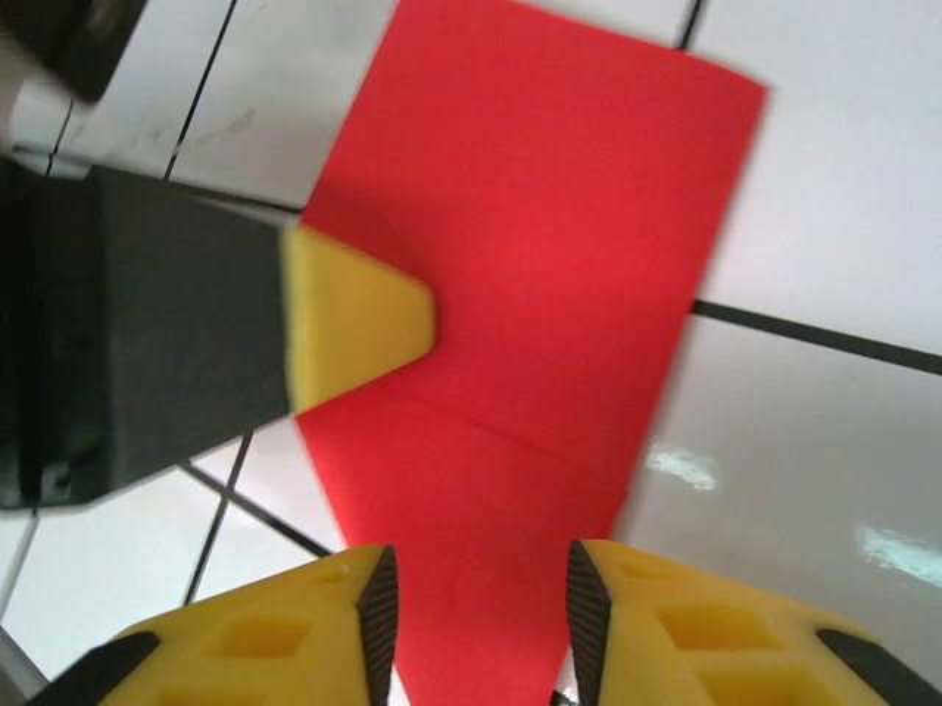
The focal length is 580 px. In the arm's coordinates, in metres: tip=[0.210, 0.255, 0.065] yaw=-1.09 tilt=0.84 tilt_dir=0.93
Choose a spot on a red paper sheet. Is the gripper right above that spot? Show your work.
Red paper sheet: pixel (537, 162)
Where the gripper would land: (581, 554)
Gap right in the picture ≈ -0.003 m
Gap up in the picture ≈ 0.105 m
Picture right, in the arm's axes = (cos(yaw), sin(yaw)) = (cos(-1.09), sin(-1.09)) = (0.462, -0.887)
Picture up, in the arm's axes = (-sin(yaw), cos(yaw)) = (0.887, 0.462)
Move = gap right × picture right + gap up × picture up = -0.003 × (0.462, -0.887) + 0.105 × (0.887, 0.462) = (0.092, 0.051) m
New position = tip + move = (0.210, 0.255) + (0.092, 0.051) = (0.302, 0.306) m
Length of the move = √(0.092² + 0.051²) = 0.105 m
Lined up (within 0.02 m)? 0.105 ≥ 0.02, so no
